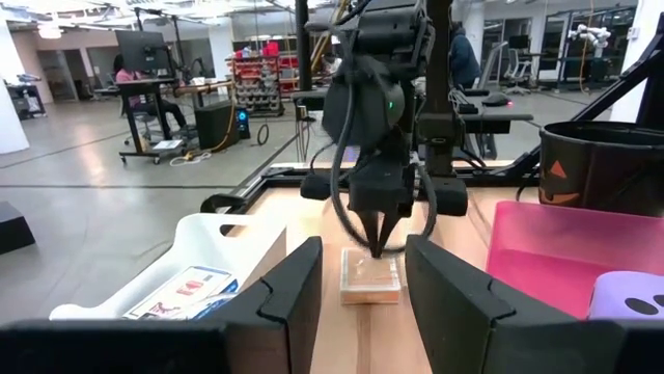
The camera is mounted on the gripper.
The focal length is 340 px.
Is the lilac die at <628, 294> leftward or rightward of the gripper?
Right
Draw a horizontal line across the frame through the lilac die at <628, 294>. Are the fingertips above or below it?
Above
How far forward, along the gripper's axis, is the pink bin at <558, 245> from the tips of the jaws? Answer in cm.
28.2 centimeters
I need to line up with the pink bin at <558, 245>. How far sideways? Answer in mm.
Right 275 millimeters
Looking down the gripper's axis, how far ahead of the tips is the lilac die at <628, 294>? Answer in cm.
10.4 centimeters
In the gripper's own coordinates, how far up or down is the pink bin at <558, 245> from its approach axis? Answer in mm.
Down 157 millimeters
